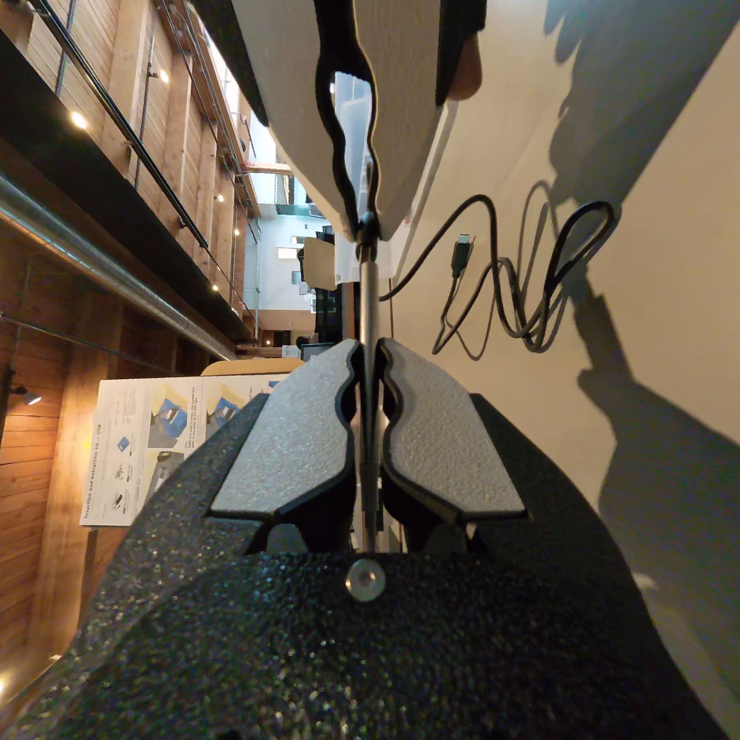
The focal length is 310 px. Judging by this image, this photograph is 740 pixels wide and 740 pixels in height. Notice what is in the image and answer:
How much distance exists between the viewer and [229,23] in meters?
0.099

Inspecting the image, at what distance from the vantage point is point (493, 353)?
22.0 cm

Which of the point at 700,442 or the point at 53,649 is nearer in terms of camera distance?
the point at 700,442

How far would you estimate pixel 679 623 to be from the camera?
0.339ft

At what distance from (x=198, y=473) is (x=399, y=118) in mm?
130

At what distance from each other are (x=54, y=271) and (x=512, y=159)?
4213 mm

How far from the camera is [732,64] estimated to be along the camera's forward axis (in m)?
0.089

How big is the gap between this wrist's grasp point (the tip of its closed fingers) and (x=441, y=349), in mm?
190

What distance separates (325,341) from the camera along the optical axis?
2.871 meters

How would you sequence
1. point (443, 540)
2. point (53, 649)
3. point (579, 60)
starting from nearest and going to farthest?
point (443, 540)
point (579, 60)
point (53, 649)

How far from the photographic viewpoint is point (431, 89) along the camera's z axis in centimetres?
10.4

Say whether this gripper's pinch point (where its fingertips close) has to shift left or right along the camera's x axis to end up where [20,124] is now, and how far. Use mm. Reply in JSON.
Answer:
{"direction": "left", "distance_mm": 2071}

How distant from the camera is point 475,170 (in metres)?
0.244

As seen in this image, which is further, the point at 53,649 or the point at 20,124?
the point at 53,649

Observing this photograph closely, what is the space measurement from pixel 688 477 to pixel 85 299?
446.6 cm

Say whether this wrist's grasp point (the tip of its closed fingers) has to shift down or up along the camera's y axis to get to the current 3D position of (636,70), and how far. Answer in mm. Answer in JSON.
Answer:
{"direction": "up", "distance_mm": 102}

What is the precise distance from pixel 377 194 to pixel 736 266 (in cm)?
11.8

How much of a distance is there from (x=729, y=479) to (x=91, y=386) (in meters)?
4.138

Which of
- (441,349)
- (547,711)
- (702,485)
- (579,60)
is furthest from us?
(441,349)

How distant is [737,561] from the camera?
3.49 inches

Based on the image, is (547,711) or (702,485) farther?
(702,485)

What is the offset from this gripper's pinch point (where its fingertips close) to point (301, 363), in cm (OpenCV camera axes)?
(-13.1, -0.2, 46.0)

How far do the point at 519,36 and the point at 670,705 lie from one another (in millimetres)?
291

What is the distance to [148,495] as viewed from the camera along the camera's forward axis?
595 mm

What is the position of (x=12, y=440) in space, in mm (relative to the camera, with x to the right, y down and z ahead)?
(-2941, 579, 2555)

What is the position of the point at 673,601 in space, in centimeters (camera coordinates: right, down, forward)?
(10.3, 7.8, 10.5)

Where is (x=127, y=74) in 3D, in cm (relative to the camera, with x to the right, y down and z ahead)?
(-293.1, -357.4, 375.1)
